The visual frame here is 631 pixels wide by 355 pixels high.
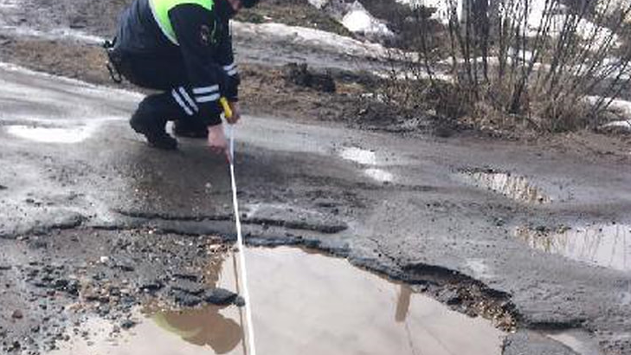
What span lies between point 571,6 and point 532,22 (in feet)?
17.9

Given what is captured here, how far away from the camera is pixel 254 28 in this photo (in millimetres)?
11705

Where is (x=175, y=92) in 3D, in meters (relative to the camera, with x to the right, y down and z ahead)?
(-0.96, -0.58, 5.61)

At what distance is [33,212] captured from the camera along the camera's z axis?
464cm

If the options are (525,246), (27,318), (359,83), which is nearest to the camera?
(27,318)

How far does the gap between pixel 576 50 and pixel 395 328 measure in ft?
17.5

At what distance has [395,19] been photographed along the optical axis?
1410 cm

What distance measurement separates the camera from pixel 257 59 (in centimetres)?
994

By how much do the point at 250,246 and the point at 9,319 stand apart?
143 centimetres

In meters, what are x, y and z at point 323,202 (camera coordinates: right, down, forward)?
(0.05, 0.16, 5.26)

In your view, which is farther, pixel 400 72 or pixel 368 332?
pixel 400 72

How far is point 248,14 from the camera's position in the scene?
40.9ft

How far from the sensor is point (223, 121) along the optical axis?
6059 millimetres

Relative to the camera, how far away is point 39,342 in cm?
353

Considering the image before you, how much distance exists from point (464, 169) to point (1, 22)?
6367 mm

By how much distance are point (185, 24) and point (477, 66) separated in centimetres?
403

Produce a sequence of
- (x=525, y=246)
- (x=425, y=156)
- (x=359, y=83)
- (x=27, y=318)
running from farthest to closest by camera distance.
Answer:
1. (x=359, y=83)
2. (x=425, y=156)
3. (x=525, y=246)
4. (x=27, y=318)

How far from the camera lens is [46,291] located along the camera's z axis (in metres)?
3.90

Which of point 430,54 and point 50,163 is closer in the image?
point 50,163

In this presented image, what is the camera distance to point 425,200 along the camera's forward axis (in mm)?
5503

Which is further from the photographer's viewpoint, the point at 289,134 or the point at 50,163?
the point at 289,134

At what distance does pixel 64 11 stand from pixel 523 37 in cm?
615

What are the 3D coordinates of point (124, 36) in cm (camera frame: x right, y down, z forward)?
(-133, -98, 571)
